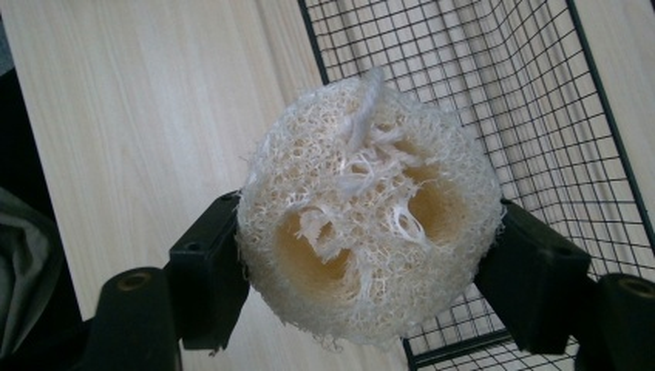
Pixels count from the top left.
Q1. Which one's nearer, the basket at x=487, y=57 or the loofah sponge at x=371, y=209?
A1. The loofah sponge, it seems.

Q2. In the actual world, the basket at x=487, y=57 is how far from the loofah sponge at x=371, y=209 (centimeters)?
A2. Around 25.3 cm, point to point.

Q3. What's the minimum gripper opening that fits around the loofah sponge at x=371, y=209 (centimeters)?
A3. It's about 5.4 cm across.

